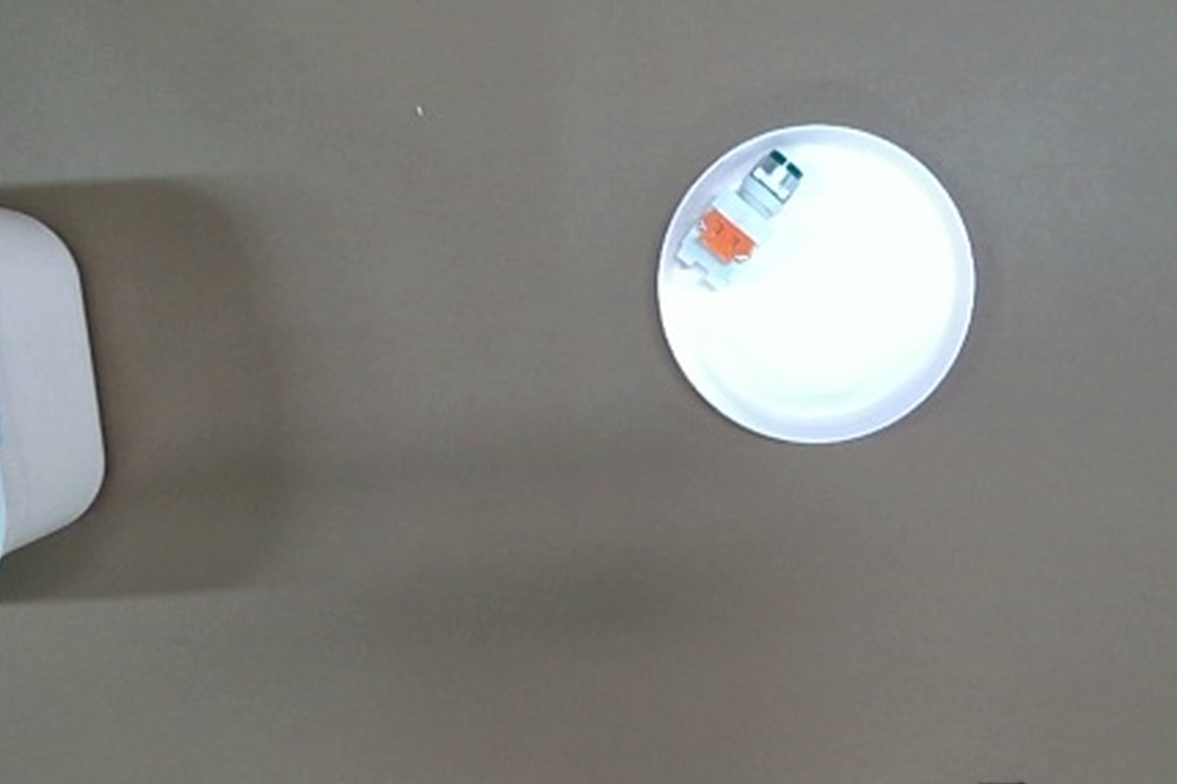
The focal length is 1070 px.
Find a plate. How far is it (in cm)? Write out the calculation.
Position in the image: (834, 331)
Endpoints: (704, 172), (926, 394)
Size in the image = sqrt((926 - 704)**2 + (394 - 172)**2) = 314 px
True size ~ 18.5 cm
Distance from the camera = focal length * true size / size in the image = 1070 * 18.5 / 314 = 63.0 cm
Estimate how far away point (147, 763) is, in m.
0.693
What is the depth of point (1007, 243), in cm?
63.3
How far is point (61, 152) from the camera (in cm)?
64.4
